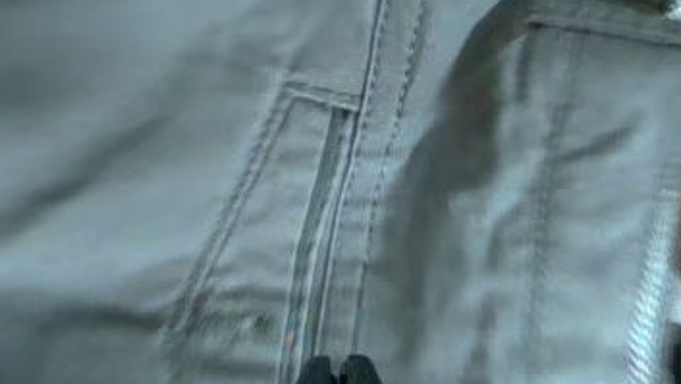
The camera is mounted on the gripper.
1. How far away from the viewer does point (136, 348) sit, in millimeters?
186
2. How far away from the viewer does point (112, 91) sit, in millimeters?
174
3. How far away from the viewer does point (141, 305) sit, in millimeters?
185
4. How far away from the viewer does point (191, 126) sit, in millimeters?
184
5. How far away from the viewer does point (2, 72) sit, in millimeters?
166
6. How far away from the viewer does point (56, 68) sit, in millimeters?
169
